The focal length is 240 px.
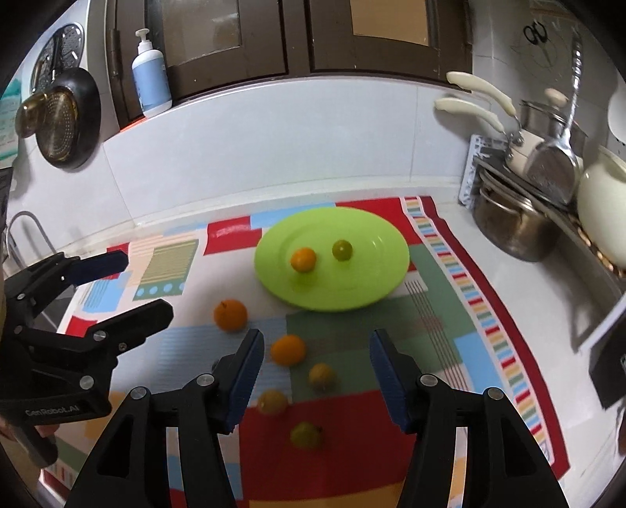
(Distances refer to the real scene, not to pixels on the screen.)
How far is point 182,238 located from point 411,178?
0.457m

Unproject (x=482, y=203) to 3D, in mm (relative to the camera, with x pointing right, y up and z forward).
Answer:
(304, 120, 354)

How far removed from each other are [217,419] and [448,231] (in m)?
0.431

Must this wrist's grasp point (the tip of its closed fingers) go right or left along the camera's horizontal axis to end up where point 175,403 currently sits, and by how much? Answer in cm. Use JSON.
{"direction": "left", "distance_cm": 5.0}

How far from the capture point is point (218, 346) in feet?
0.834

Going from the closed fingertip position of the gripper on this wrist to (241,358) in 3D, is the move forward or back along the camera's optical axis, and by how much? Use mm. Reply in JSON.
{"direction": "back", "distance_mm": 39}

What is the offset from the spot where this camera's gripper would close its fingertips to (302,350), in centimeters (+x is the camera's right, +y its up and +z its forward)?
(-1.5, -4.3, 9.6)

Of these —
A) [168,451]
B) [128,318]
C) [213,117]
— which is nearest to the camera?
[128,318]

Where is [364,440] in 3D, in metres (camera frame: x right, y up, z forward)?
(0.043, -0.154, 0.173)

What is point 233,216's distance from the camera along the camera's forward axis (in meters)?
0.419

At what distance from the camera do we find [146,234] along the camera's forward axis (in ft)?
1.342

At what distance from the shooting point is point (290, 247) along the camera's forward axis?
1.188 feet

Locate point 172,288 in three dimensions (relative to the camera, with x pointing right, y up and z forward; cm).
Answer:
(-22.4, -3.0, 32.6)

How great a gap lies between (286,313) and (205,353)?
0.357 feet

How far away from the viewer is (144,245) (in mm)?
401

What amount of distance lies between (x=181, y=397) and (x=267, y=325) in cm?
21.2

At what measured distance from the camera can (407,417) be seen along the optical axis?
64 mm

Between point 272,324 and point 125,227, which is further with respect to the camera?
point 125,227

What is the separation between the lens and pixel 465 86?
0.244 meters

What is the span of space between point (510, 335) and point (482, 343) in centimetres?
5.1

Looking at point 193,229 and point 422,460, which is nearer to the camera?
point 422,460

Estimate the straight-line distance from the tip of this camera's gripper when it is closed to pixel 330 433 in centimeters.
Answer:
12.4

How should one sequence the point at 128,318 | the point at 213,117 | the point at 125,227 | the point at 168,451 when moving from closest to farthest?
1. the point at 128,318
2. the point at 168,451
3. the point at 213,117
4. the point at 125,227

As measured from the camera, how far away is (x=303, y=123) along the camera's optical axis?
13.28 inches

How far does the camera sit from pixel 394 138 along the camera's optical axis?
1.204 feet

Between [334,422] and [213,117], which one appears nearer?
[334,422]

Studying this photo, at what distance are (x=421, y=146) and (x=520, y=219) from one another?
0.223 meters
